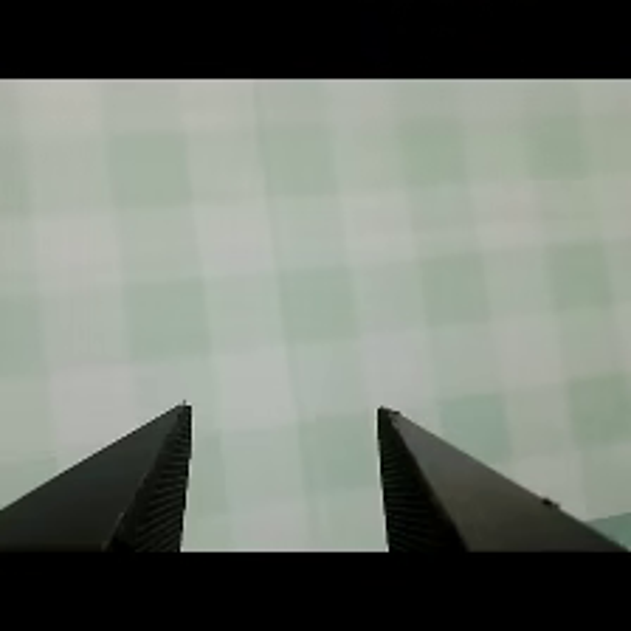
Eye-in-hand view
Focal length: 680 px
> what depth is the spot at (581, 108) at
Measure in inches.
The depth is 15.7in.
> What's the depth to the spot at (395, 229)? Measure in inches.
It's 14.4in away.
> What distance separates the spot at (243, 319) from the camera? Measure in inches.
Depth: 13.5in.
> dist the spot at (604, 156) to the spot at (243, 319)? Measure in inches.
Close to 9.3in.
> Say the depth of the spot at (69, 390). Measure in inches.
Estimated at 12.6in.
